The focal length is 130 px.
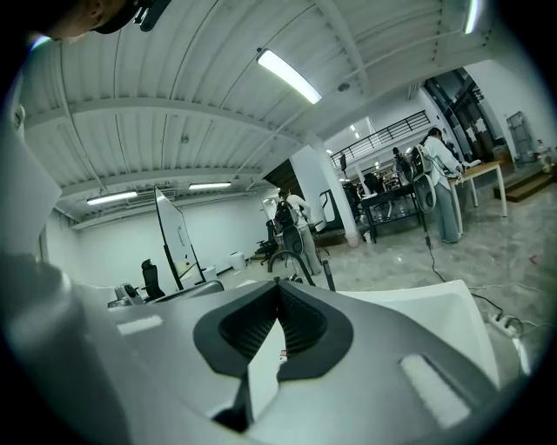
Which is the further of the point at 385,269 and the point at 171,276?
the point at 171,276

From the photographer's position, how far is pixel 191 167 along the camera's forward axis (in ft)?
8.805

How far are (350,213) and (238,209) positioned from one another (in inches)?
155.56

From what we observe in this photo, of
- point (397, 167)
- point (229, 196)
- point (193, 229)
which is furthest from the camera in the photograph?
point (229, 196)

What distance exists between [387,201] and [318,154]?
69.75 inches

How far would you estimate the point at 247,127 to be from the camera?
1.984 m

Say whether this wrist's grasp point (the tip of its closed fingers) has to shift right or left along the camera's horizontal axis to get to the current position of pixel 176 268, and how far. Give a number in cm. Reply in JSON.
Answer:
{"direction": "left", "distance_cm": 88.6}

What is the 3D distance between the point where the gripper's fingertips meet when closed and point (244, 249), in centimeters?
510.6

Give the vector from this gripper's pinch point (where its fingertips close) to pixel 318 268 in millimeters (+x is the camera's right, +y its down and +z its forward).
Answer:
(648, 755, 1870)

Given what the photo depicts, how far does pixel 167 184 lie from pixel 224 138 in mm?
2057

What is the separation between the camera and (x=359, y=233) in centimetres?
253.5

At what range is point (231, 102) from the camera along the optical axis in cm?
151.5

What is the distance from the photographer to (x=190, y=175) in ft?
8.755

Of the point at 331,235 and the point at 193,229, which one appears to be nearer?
the point at 331,235

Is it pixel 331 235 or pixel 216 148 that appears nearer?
pixel 216 148

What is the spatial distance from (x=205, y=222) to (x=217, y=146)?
2718 millimetres

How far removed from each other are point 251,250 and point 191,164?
3662mm

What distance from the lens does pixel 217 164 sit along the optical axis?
10.029 ft

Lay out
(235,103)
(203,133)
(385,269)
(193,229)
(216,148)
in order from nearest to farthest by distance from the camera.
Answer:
(385,269) < (235,103) < (203,133) < (216,148) < (193,229)

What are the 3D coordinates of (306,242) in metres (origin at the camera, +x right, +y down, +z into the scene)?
(0.422, 0.370, 1.943)

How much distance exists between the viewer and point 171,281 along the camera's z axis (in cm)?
296.7

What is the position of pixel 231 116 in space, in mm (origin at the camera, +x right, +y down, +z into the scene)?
(-734, -1568, 1669)

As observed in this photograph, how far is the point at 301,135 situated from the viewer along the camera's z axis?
2.963 metres

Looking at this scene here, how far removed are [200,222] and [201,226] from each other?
15.1cm

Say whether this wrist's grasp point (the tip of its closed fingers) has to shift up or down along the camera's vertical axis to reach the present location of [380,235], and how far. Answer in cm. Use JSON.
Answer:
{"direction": "down", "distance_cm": 30.2}

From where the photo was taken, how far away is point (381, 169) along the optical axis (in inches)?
251.71

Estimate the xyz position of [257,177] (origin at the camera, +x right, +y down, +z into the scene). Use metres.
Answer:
(-0.722, -1.366, 4.266)
